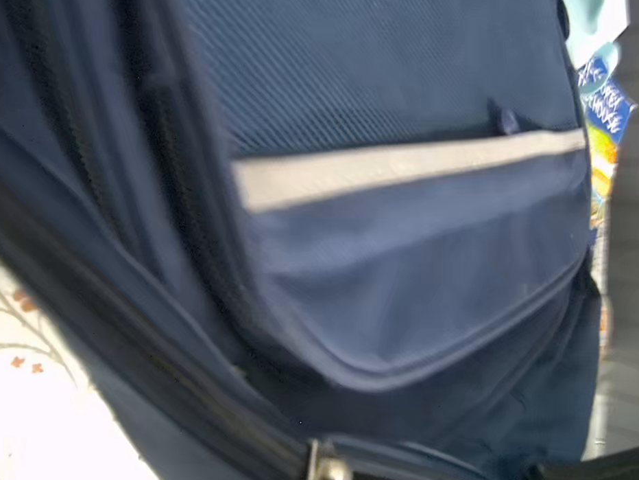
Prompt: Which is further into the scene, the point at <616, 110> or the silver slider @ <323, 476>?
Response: The point at <616, 110>

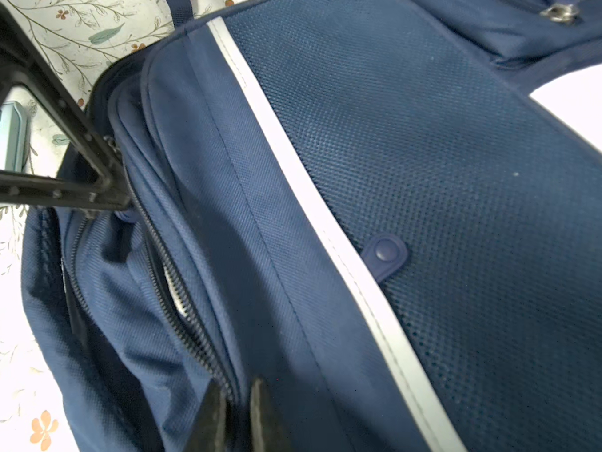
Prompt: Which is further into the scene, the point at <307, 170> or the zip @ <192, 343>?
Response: The point at <307, 170>

